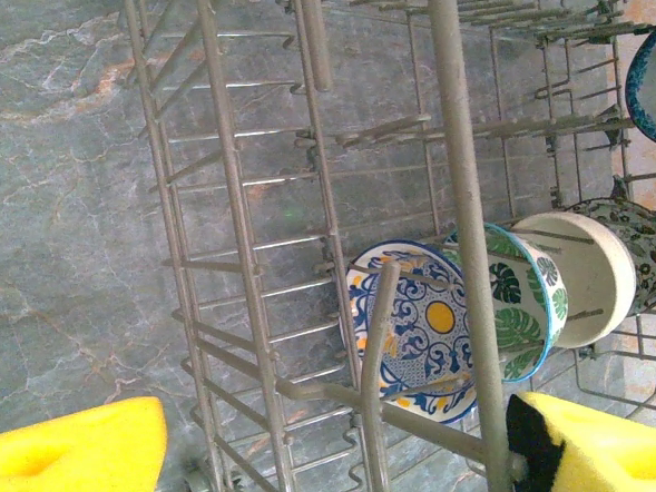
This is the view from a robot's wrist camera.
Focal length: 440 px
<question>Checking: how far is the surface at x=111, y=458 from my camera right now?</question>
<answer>0.073 metres.</answer>
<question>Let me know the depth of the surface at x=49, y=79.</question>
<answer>0.247 metres.</answer>
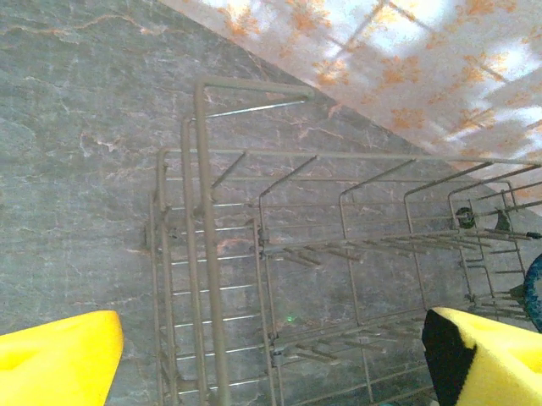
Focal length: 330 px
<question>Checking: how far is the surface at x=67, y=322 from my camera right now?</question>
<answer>0.084 metres.</answer>
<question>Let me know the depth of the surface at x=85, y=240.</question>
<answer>0.332 metres.</answer>
